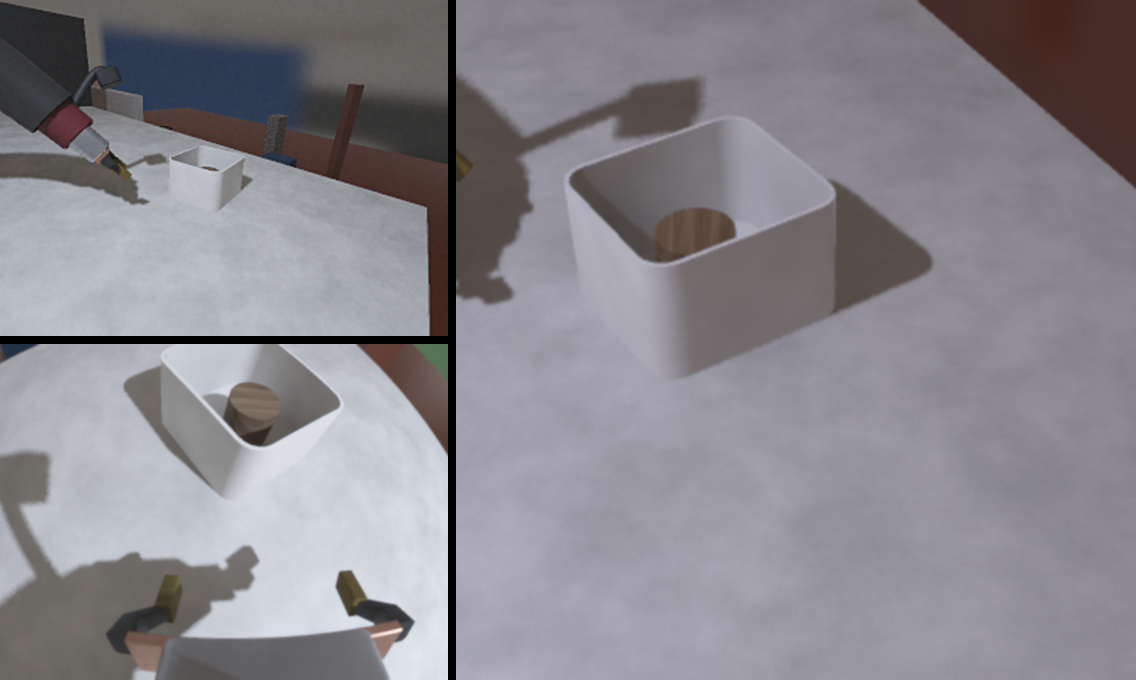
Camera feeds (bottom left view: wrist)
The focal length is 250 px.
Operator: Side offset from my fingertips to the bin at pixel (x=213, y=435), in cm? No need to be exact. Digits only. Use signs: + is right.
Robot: -3
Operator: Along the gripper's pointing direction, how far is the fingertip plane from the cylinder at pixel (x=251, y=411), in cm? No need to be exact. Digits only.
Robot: 10
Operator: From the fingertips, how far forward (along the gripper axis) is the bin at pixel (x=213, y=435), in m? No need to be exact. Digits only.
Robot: 0.06
